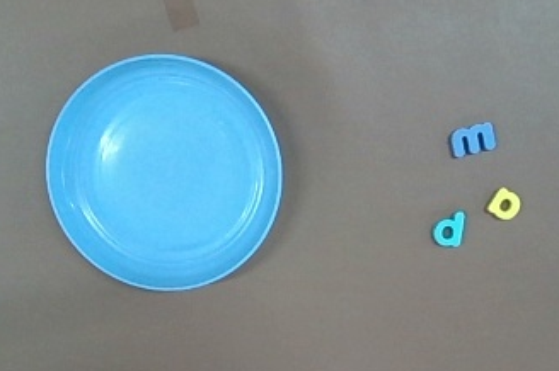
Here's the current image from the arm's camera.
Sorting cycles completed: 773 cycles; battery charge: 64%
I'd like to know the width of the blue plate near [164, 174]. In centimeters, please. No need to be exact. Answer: 20 centimeters.
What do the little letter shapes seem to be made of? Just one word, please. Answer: Plastic
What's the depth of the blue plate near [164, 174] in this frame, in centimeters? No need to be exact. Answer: 57 centimeters.
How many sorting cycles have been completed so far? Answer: 773 sorting cycles have been completed.
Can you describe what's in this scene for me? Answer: A round, shiny blue plate sits on the left side of a plain brownish-grey surface. To its right are three small letter-shaped pieces: a blue one, a yellow one and a teal one. A small brown patch is visible near the top edge.
